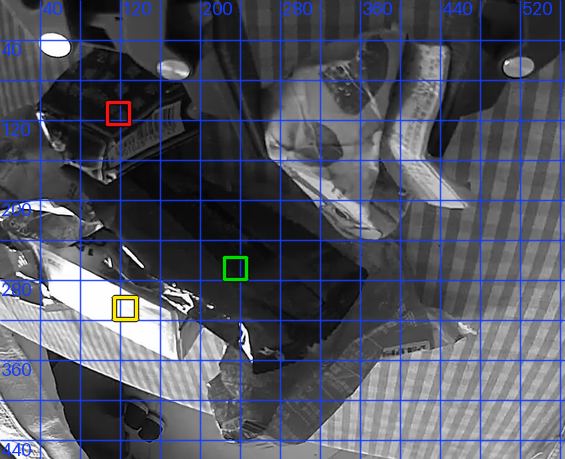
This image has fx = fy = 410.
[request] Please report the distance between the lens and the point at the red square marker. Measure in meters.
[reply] 0.128 m
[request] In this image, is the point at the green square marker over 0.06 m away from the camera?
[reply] yes
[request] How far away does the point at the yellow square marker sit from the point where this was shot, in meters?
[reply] 0.171 m
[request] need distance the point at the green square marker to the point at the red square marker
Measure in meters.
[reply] 0.067 m
